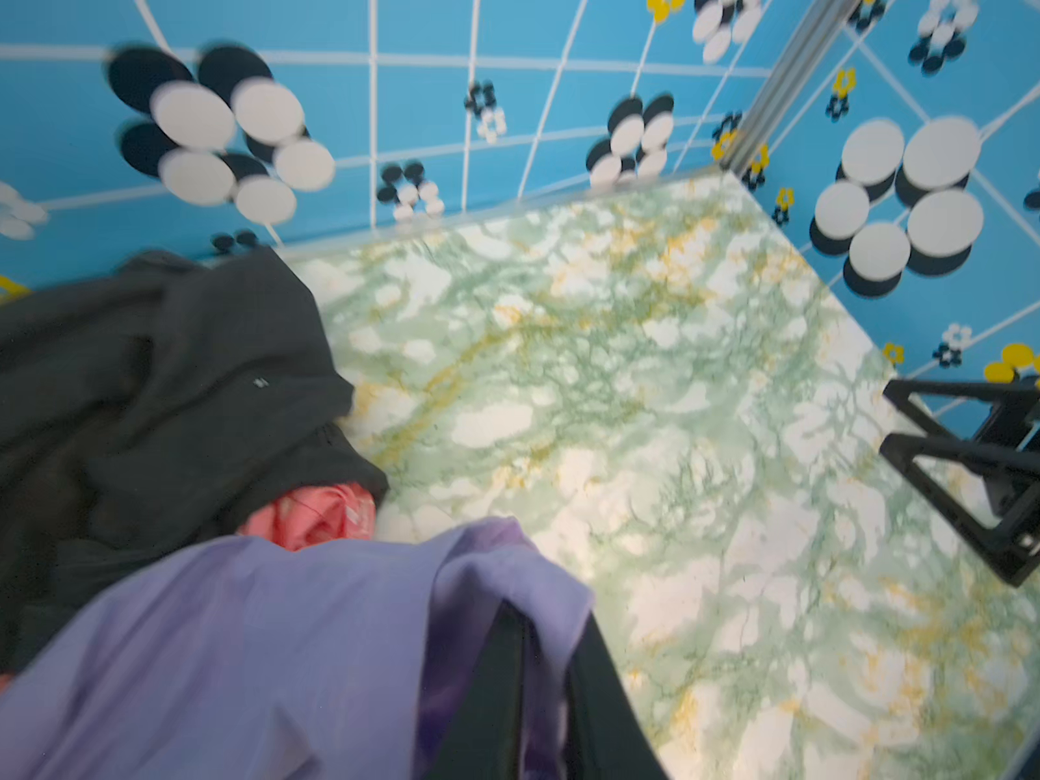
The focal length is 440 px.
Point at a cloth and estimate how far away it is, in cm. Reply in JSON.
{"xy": [316, 515], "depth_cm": 28.1}
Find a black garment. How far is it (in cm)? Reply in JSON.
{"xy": [113, 413], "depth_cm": 26.2}
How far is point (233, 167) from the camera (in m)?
0.42
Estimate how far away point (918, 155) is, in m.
0.57
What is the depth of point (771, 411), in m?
0.53
